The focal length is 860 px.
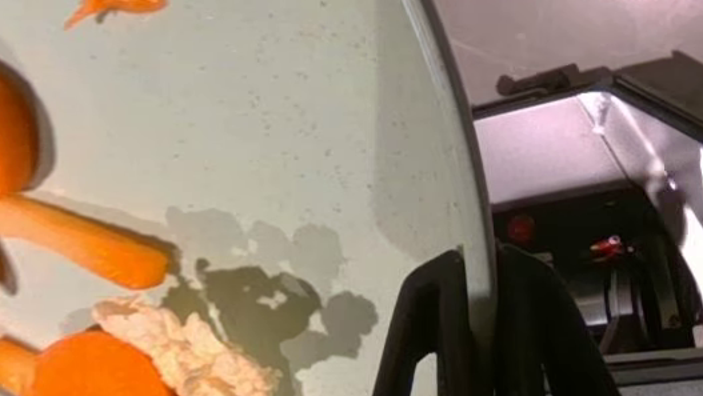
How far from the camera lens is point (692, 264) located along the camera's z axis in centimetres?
80.5

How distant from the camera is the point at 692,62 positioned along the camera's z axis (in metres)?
0.955

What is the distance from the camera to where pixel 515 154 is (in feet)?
2.852

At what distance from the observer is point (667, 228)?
826 mm

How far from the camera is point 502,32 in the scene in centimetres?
104.2

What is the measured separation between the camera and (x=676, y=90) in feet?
3.182

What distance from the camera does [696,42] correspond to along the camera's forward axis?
94.8 cm

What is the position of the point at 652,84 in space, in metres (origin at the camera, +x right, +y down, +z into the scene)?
(0.341, -0.127, 0.978)

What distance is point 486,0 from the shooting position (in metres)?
1.041

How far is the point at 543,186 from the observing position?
870 mm
